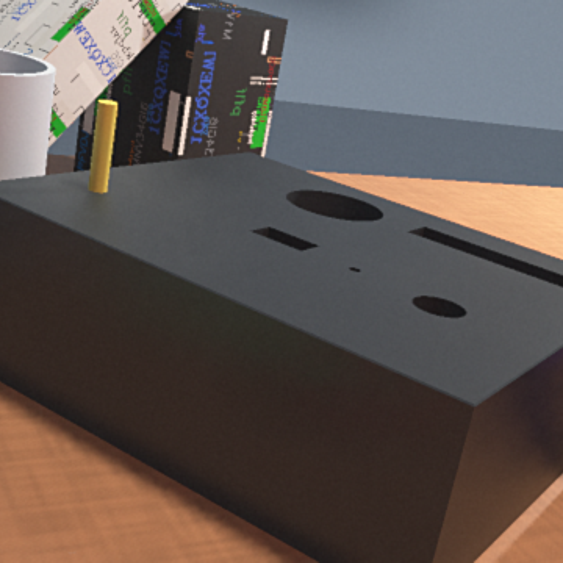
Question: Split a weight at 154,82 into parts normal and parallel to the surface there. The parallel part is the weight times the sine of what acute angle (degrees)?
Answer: 90

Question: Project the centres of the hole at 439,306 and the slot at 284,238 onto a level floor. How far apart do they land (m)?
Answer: 0.066

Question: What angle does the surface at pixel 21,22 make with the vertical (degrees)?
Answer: 45

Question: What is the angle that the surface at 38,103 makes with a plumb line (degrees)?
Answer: 0

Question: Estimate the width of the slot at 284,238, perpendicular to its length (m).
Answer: 0.012

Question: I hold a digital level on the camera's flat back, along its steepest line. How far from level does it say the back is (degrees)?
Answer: 71

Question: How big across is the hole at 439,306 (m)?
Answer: 0.018

